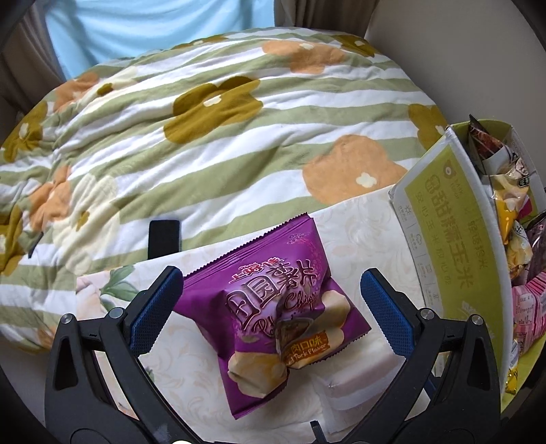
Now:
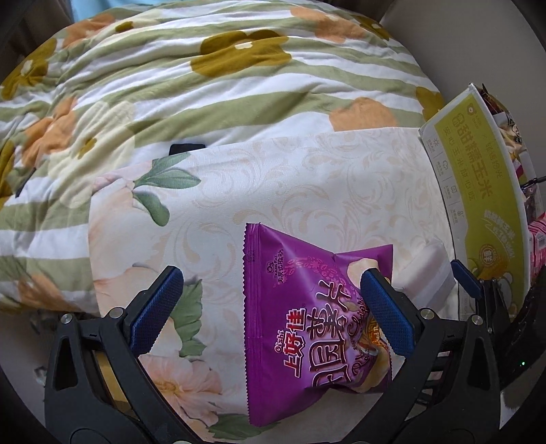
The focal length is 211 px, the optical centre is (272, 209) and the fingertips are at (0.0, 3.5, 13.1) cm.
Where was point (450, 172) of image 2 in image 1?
[425, 249]
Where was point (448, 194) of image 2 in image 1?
[423, 273]
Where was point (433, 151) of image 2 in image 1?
[406, 221]
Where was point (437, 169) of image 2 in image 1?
[411, 242]
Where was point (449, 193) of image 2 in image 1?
[424, 272]
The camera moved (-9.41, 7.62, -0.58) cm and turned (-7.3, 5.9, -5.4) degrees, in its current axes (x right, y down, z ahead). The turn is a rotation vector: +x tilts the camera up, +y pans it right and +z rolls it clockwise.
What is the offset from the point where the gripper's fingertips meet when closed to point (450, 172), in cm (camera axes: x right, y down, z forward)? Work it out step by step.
Match in image 1: (425, 249)
Lens distortion: too large to triangulate
Depth ≈ 19.0 cm
Right of the camera ≈ 22.3 cm
Down from the camera ≈ -4.6 cm
From the fingertips = (right, down, depth) - fingertips = (22.3, -4.6, 19.0) - (0.0, 3.5, 13.1) = (22.3, -8.1, 5.9) cm
Would the fingertips close on that exact spot? no
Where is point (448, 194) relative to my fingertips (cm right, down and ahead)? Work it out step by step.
Match in image 1: (423, 273)
Lens distortion: too large to triangulate
Depth ≈ 20.0 cm
Right of the camera ≈ 22.6 cm
Down from the camera ≈ -1.9 cm
From the fingertips = (right, down, depth) - fingertips = (22.6, -1.9, 20.0) - (0.0, 3.5, 13.1) = (22.6, -5.4, 6.9) cm
Would the fingertips close on that exact spot? no
